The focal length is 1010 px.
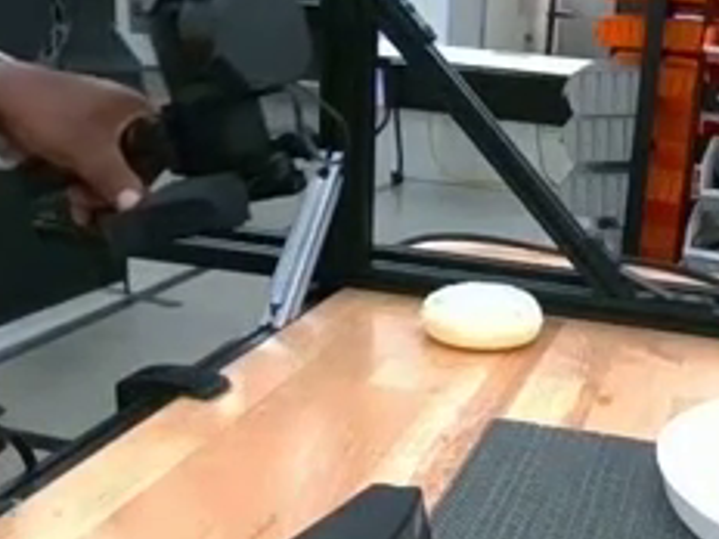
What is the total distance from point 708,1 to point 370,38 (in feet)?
6.85

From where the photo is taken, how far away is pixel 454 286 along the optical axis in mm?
732

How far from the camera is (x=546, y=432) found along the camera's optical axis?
1.841ft

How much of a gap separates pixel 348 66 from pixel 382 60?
3.9cm

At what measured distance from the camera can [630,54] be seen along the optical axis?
2.71 m

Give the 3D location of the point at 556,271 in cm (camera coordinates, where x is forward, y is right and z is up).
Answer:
(78.8, 15.6, -0.1)

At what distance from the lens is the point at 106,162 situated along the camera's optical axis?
535 mm

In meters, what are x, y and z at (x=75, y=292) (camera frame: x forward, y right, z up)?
(3.087, -0.789, -0.073)

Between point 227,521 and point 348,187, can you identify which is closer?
point 227,521

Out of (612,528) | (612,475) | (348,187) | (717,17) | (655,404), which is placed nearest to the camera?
(612,528)

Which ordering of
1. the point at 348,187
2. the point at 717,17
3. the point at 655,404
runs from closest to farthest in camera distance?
1. the point at 655,404
2. the point at 348,187
3. the point at 717,17

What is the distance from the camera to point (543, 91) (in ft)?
11.86

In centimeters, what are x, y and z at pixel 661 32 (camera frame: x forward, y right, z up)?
(262.1, 79.8, 62.8)

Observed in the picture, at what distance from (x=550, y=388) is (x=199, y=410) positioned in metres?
0.21

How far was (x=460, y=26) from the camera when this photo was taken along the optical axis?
14.705 ft

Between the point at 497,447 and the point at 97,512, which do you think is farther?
the point at 497,447

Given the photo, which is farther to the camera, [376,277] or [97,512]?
[376,277]

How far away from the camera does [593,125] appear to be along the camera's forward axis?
2.78 m

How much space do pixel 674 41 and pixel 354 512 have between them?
2743 mm

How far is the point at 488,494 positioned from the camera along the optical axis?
0.49 meters

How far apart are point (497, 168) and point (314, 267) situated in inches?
6.06

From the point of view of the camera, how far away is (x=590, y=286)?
29.99 inches

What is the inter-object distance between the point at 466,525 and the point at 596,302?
329 millimetres
